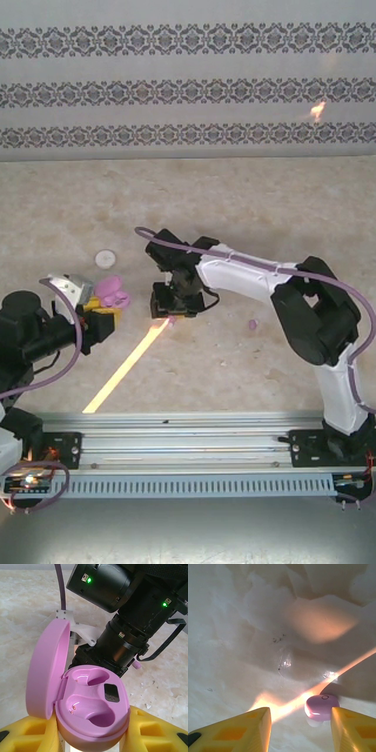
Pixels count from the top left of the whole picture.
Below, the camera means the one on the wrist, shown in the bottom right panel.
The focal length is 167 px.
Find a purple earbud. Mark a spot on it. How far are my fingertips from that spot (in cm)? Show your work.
Where the fingertips would meet: pixel (301, 715), depth ≈ 9.3 cm
Purple earbud: pixel (322, 707), depth ≈ 9.8 cm
Ahead = object depth - fingertip depth = 9.8 - 9.3 = 0.5 cm
Right of the fingertips ≈ 1.2 cm
Down from the fingertips ≈ -0.3 cm
Straight-line distance = sqrt(ahead^2 + right^2 + down^2) = sqrt(0.5^2 + 1.2^2 + (-0.3)^2) = 1.3 cm
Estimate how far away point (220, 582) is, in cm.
9.9
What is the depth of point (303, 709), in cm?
11.8
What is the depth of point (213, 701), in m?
0.146
